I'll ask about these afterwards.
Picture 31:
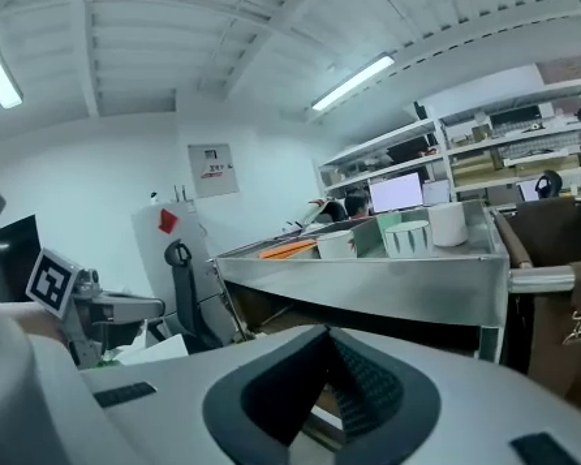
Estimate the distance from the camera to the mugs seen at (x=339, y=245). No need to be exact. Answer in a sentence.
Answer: From the lens, the mugs seen at (x=339, y=245) are about 0.4 metres away.
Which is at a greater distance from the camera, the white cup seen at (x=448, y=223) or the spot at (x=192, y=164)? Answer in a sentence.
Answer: Of the white cup seen at (x=448, y=223) and the spot at (x=192, y=164), the one sitting further away is the spot at (x=192, y=164).
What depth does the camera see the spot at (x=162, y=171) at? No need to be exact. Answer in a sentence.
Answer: The distance between the lens and the spot at (x=162, y=171) is 1.8 metres.
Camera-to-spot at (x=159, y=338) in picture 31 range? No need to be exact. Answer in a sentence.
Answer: The spot at (x=159, y=338) in picture 31 lies at roughly 1.3 metres from the camera.
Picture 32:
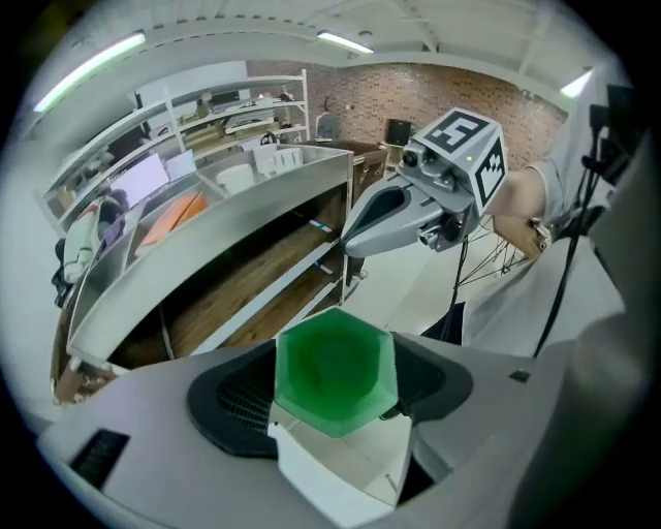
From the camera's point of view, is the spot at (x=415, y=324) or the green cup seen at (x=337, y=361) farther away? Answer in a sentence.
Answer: When the green cup seen at (x=337, y=361) and the spot at (x=415, y=324) are compared by camera distance, the farther is the spot at (x=415, y=324).
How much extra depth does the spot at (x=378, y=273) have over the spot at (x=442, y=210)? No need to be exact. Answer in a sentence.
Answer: From the camera, the spot at (x=378, y=273) is more distant than the spot at (x=442, y=210) by 1.2 metres.
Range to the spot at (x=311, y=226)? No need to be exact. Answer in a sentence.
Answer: The spot at (x=311, y=226) has a depth from the camera of 0.6 metres.
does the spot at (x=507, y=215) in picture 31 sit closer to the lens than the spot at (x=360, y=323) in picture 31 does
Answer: Yes
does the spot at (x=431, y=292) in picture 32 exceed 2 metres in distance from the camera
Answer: No
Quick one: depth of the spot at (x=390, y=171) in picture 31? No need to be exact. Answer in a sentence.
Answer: The spot at (x=390, y=171) in picture 31 is at a depth of 2.2 metres.
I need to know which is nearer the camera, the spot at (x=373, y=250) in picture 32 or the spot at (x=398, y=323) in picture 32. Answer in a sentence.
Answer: Comparing the spot at (x=373, y=250) in picture 32 and the spot at (x=398, y=323) in picture 32, the smaller distance from the camera belongs to the spot at (x=373, y=250) in picture 32.
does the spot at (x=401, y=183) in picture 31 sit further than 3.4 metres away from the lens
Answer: No
